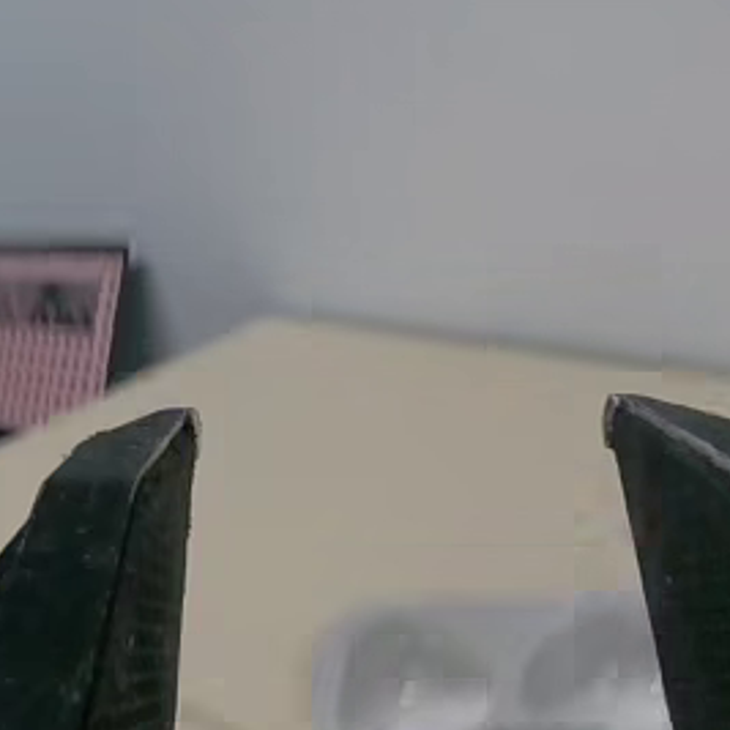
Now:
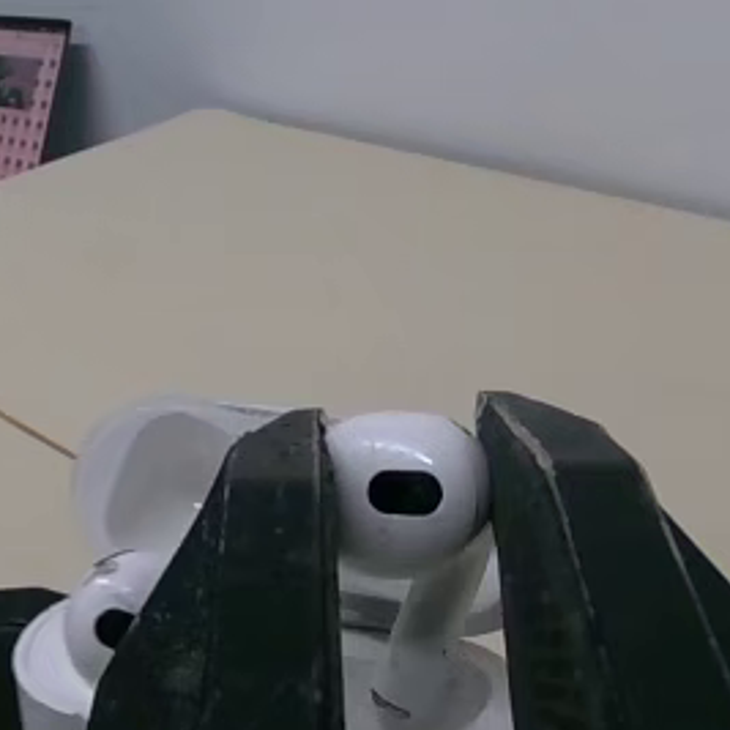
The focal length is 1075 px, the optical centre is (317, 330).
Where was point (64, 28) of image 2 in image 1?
[122, 250]
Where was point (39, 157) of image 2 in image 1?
[105, 377]
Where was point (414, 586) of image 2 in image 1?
on the gripper
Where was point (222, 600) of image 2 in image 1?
on the gripper
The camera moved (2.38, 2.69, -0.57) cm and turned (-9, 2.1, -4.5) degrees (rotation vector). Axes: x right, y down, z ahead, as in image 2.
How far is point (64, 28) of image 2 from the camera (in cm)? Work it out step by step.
Match in image 1: (122, 250)
Lens distortion: small
With the camera's turn undone = (122, 250) rotated by (9, -2.1, 4.5) degrees = (89, 58)
Disparity in y = 58 − 28 = 30 px
Pixels from centre = 58 − 330 = -272 px
Depth = (focal length × move down − pixels from centre × move ahead) ÷ disparity = (1075 × 2.69 − (-272) × (-0.57)) ÷ 30 = (2891.75 − 155.04) ÷ 30 = 2736.71 ÷ 30 = 91.2 cm
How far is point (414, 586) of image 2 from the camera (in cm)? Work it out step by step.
Match in image 1: it moves with the camera, so can't triangulate
Depth by eye ≈ 9.8 cm
